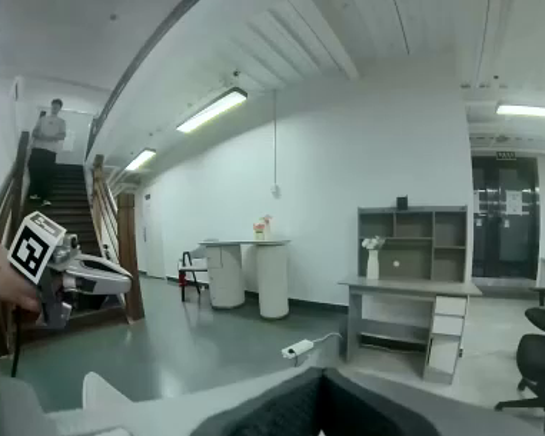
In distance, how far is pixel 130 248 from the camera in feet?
7.015

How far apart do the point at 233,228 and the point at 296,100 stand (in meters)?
1.779

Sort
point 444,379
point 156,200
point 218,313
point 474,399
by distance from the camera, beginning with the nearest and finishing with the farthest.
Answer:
point 474,399
point 444,379
point 218,313
point 156,200

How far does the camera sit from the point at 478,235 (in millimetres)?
2818

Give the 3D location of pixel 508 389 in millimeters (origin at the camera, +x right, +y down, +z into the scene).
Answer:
(1554, 1106, 589)

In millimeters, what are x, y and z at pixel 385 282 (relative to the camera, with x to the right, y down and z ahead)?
(844, 470, 1415)

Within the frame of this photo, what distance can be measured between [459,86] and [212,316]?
3292mm

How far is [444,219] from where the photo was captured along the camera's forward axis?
1.405m

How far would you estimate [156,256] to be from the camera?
4.546 m

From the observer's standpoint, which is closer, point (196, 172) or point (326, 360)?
point (326, 360)

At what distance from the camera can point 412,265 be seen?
60.76 inches

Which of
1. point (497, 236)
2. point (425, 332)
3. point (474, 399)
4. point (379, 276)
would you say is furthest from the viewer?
point (497, 236)

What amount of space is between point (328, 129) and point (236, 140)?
1391 millimetres

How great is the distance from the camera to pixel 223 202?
3141mm

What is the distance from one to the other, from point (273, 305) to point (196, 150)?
2.938 m

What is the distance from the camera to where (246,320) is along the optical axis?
6.418 feet

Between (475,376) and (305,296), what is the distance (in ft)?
5.893

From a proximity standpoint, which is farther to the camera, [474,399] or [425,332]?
[425,332]

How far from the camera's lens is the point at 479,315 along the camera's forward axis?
1826mm

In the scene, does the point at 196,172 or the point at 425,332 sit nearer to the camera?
the point at 425,332

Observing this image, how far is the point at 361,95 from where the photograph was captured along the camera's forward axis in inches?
78.47

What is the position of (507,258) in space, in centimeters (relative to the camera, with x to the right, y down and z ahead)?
(416.6, 51.1, 241.6)

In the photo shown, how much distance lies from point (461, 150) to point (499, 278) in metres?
3.187
